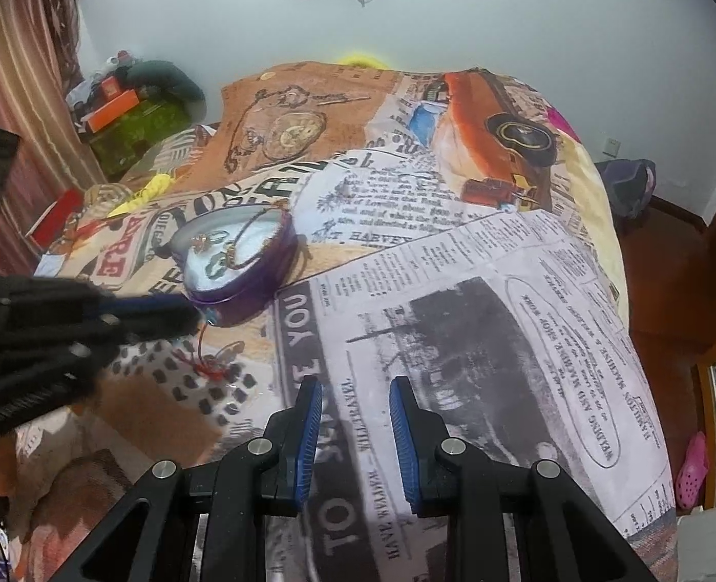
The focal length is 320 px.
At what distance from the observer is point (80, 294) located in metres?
0.114

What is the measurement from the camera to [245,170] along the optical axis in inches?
20.34

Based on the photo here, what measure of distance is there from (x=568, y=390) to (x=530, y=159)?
46.5 centimetres

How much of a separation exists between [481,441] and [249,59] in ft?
5.558

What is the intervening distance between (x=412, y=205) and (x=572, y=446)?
0.214 meters

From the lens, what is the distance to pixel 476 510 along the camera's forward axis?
52mm

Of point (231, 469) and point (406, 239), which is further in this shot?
point (406, 239)

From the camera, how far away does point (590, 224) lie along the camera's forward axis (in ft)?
1.207

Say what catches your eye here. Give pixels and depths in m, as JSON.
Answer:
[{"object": "newsprint-patterned bed", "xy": [464, 288], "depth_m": 0.194}]

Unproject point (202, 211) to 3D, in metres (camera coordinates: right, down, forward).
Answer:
(-0.185, -0.097, 0.338)

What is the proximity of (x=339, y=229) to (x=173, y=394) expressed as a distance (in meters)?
0.173

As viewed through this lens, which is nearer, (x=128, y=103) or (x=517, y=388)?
(x=517, y=388)

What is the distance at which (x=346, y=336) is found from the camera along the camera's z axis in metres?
0.181

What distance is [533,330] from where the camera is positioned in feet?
0.536

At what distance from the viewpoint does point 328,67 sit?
25.09 inches

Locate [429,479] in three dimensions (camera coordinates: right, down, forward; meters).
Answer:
(0.018, 0.046, 0.067)

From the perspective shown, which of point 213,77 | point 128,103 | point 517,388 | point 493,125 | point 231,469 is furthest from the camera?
point 213,77

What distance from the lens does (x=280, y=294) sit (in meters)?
0.217
